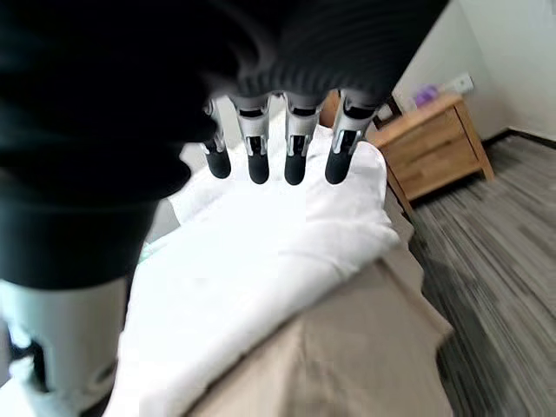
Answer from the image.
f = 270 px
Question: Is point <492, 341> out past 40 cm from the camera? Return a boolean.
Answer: True

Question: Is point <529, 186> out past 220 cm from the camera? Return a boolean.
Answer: False

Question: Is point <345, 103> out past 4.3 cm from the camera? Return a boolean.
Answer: True

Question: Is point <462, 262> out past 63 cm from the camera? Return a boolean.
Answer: True

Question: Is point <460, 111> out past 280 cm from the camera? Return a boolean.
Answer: False

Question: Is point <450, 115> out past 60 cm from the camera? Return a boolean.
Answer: True

